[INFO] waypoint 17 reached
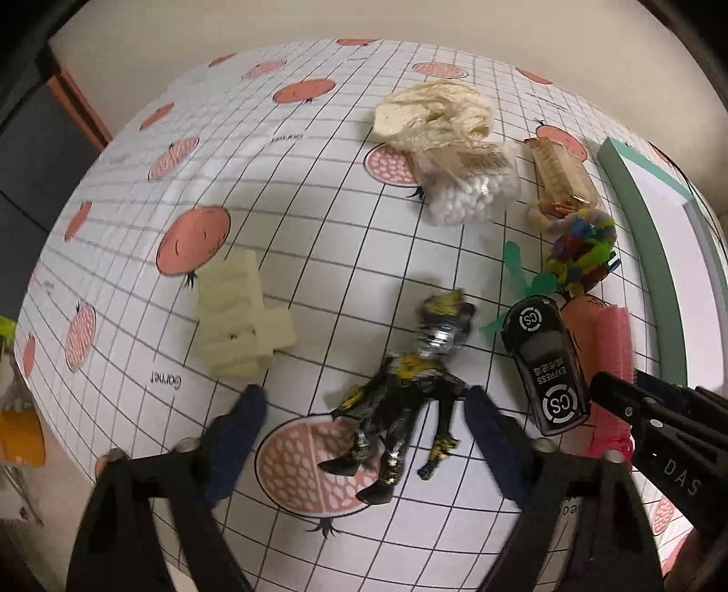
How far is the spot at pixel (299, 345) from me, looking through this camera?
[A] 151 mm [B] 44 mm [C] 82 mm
[A]

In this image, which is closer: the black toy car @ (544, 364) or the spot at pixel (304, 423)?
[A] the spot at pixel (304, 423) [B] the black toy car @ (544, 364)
[B]

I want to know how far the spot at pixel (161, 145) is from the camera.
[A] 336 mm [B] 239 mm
[B]

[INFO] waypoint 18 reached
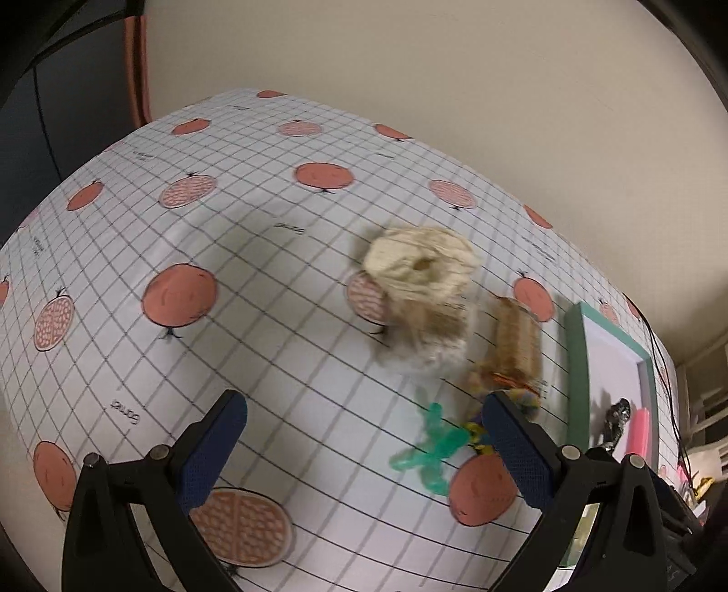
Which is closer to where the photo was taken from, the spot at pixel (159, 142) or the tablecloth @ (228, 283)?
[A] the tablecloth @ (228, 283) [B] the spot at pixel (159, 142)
[A]

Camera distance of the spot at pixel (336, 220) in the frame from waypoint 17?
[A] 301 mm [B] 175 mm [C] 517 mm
[B]

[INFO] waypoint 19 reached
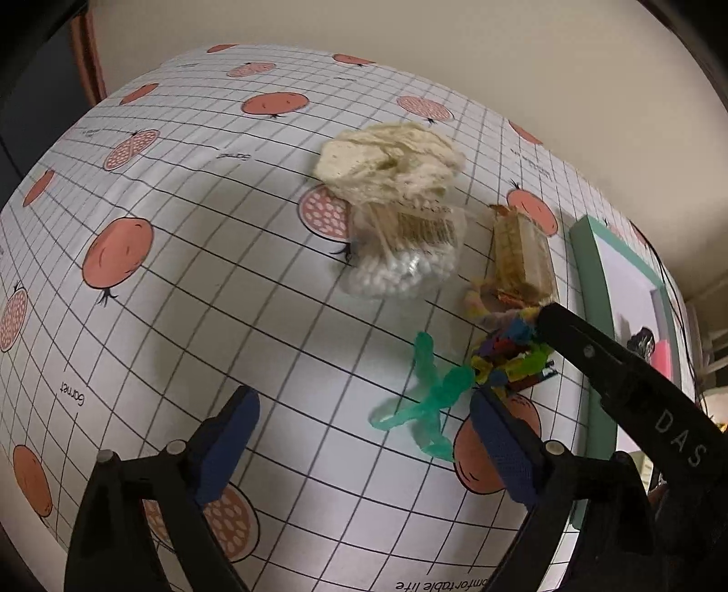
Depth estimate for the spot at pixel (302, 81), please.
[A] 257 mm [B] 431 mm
[A]

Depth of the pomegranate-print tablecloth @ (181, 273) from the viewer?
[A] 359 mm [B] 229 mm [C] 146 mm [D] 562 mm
[C]

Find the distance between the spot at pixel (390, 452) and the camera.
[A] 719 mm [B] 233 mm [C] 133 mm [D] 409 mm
[C]

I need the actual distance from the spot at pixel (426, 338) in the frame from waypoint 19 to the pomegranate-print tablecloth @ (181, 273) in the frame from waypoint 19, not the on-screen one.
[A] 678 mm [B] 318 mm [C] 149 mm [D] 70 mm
[C]

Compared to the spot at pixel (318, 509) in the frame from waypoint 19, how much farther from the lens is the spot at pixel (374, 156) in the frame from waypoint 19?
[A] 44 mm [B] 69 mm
[A]

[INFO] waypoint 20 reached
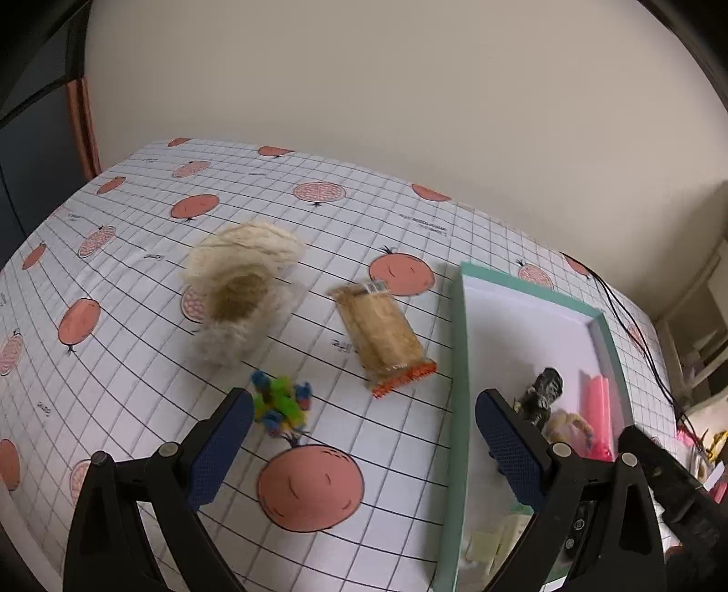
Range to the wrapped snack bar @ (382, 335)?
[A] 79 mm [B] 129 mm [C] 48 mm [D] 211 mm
[D]

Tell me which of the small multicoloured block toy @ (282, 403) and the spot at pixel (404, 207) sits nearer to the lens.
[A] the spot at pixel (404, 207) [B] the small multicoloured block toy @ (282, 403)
[B]

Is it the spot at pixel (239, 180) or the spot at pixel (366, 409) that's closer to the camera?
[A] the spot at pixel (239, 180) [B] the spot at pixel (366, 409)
[B]

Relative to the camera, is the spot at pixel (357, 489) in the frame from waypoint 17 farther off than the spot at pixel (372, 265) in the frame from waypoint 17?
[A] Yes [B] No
[B]

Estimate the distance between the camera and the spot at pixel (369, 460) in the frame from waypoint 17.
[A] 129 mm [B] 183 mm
[A]

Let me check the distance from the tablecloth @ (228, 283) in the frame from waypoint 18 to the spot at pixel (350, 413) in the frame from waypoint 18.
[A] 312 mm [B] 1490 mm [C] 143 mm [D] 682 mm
[C]

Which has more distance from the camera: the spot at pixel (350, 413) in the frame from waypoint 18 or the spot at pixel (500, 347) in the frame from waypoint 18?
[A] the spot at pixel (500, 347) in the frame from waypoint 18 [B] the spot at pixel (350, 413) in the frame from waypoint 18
[A]

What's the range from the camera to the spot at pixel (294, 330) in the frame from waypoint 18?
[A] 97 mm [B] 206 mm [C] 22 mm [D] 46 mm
[B]

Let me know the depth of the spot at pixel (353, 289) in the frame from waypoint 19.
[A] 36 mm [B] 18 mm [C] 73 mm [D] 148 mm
[D]

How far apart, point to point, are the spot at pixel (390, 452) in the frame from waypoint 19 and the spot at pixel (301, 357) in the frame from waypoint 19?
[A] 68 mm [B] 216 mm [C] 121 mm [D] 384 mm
[A]

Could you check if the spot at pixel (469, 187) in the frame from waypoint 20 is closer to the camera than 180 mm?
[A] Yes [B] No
[B]

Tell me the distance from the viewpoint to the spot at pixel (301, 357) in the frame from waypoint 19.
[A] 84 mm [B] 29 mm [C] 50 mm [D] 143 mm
[D]

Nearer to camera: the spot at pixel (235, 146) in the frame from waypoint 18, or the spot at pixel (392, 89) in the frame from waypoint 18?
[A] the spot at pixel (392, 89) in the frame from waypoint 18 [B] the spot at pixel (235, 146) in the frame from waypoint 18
[B]

